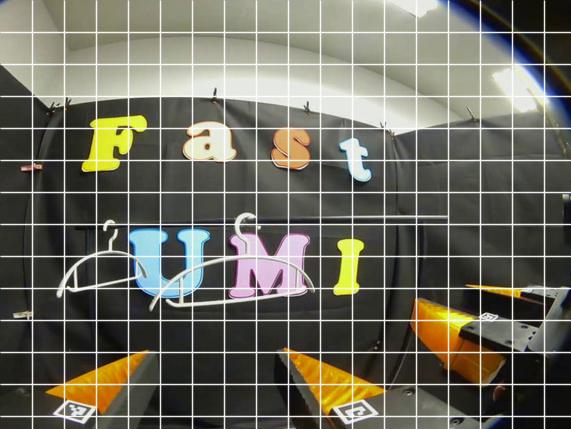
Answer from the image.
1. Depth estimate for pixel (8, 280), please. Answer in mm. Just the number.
460
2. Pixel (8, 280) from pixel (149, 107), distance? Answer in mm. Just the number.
1156
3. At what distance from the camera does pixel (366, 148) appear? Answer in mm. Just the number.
1329
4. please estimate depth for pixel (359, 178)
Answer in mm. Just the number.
1270
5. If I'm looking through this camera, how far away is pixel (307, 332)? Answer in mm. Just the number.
1010
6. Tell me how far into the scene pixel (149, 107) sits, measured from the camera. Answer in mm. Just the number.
1014
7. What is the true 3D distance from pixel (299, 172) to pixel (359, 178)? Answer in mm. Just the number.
343
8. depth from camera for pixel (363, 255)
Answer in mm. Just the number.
1177
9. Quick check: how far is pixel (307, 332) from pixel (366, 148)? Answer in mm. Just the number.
1132
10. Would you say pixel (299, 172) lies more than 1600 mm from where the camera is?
nope
